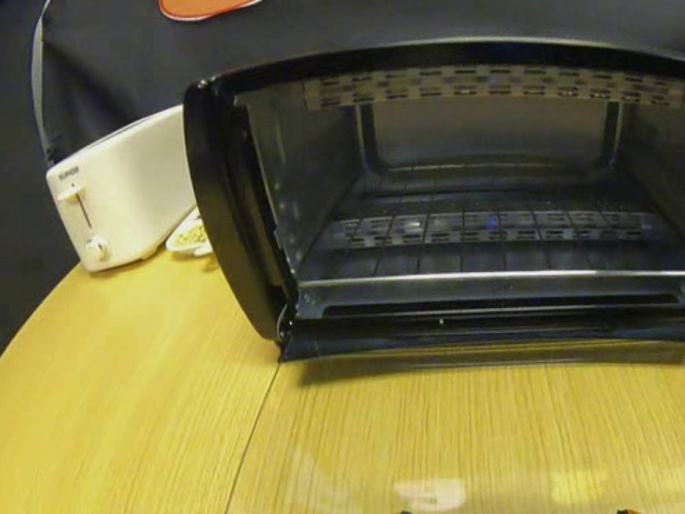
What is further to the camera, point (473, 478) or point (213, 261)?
point (213, 261)

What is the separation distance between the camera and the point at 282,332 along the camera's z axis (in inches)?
9.17

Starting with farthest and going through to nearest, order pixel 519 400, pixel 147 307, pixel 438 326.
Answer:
pixel 147 307 → pixel 438 326 → pixel 519 400

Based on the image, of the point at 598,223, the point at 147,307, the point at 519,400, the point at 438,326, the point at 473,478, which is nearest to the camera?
the point at 473,478

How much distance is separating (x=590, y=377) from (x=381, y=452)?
0.107m

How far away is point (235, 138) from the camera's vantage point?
18.8 cm

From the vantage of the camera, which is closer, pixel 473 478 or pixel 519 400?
pixel 473 478

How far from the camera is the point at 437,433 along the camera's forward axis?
17.5 centimetres

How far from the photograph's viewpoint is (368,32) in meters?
0.548

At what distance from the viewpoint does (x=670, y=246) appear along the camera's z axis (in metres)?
0.194

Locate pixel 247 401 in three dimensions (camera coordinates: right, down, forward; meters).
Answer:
(-0.056, 0.082, 0.227)

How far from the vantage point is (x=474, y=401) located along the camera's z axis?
0.185 metres

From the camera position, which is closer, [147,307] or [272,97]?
[272,97]

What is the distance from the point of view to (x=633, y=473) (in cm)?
12.4

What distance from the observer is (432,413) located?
186 mm

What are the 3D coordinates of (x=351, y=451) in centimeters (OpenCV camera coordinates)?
(-0.1, 9.5, 17.9)

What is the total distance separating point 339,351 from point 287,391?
0.039m

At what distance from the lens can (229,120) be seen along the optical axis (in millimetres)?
183

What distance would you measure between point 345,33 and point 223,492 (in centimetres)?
60.2

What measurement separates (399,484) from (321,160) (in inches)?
8.29

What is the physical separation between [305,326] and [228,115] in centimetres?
12.5

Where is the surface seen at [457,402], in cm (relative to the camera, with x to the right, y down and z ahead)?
(5.1, 7.6, 18.7)

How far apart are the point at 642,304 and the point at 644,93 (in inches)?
4.67
